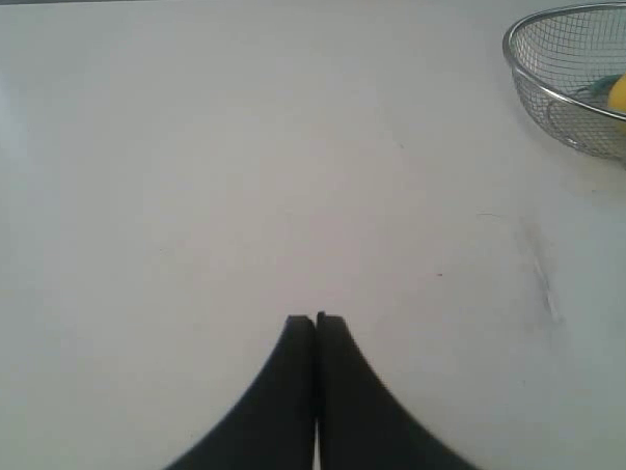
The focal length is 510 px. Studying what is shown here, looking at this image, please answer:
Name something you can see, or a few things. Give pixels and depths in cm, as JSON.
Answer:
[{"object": "basket", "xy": [527, 78], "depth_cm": 36.6}]

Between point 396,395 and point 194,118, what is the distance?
0.294 meters

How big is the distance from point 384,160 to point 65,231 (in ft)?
0.757

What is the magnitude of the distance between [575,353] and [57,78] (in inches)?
19.20

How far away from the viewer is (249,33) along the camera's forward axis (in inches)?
22.77

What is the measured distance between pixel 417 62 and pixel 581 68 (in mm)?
149

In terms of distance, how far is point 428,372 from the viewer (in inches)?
10.20

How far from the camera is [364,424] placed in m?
0.076

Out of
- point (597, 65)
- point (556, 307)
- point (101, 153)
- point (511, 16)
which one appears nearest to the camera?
point (556, 307)

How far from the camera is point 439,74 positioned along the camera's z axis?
503mm

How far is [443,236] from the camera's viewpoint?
333 mm

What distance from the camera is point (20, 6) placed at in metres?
0.635

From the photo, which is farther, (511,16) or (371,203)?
(511,16)

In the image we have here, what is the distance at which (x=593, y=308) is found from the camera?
29.1 cm

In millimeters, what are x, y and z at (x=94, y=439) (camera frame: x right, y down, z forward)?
(-97, 90, 232)

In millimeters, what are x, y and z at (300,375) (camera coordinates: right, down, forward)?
(-2, 25, 91)

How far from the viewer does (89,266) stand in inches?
12.13

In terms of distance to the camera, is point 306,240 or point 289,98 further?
point 289,98
